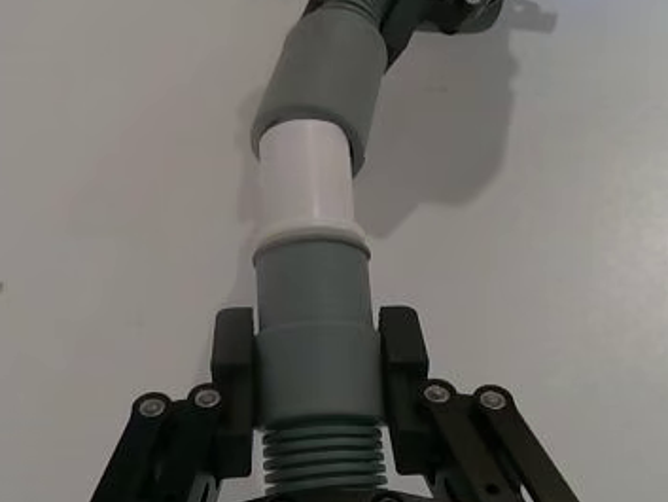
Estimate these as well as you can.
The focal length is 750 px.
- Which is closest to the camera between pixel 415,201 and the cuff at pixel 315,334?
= cuff at pixel 315,334
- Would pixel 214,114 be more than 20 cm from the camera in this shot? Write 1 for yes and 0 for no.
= 1
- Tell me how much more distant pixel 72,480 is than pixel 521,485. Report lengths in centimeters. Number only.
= 11.0
